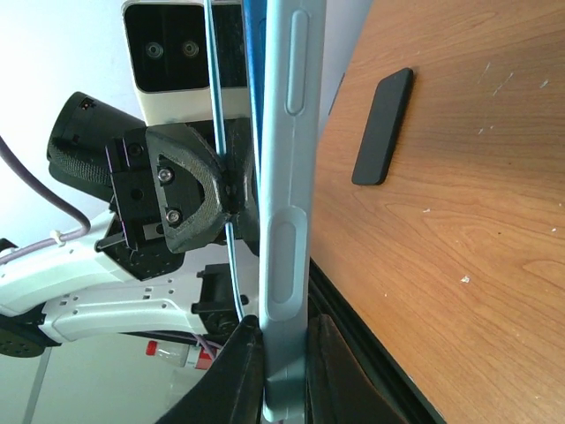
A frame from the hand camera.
Tell me if pixel (x=417, y=34) is nearer to the camera than 10 in. -> No
What is the depth value of pixel (x=42, y=90)? -> ~22.7 in
Distance from camera to pixel (x=372, y=170): does it exceed 20 in? -> No
